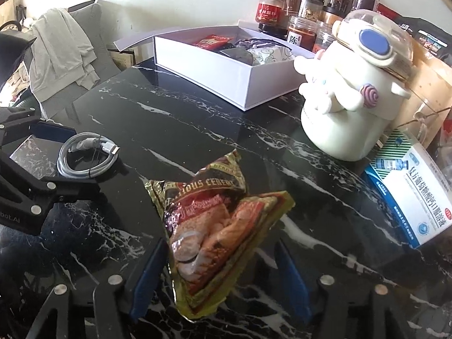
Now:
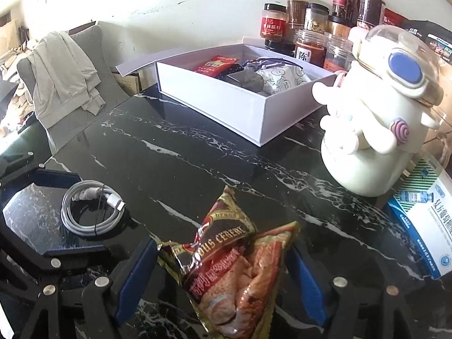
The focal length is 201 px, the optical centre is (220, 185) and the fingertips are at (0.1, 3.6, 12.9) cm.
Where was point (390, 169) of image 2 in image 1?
[364, 133]
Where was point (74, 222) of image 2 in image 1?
[70, 168]
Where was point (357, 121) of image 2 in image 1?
[330, 86]
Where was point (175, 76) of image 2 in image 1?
[171, 49]
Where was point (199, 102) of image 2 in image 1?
[191, 73]
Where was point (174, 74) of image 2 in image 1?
[171, 47]
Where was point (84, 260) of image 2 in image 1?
[76, 189]
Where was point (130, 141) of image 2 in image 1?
[126, 103]
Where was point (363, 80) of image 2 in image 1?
[339, 54]
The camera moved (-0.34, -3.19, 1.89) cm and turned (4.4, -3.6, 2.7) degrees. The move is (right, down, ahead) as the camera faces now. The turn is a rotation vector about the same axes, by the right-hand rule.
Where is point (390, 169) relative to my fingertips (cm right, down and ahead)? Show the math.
Same point in image 1: (364, 133)
Lens distortion: too large to triangulate
Depth ≈ 13.2 cm
Right of the camera ≈ 15.3 cm
Down from the camera ≈ -1.5 cm
From the fingertips = (right, down, depth) - fingertips = (15.3, -1.5, 13.2) - (0.1, 3.6, 12.9) = (15.2, -5.1, 0.3) cm
Is that point where the fingertips would close? no
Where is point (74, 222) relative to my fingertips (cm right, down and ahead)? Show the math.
Same point in image 1: (70, 168)
Lens distortion: too large to triangulate
Depth ≈ 15.1 cm
Right of the camera ≈ -13.7 cm
Down from the camera ≈ 3.4 cm
From the fingertips = (right, down, depth) - fingertips = (-13.7, 3.4, 15.1) - (0.1, 3.6, 12.9) = (-13.8, -0.2, 2.2) cm
Is that point where the fingertips would close? no
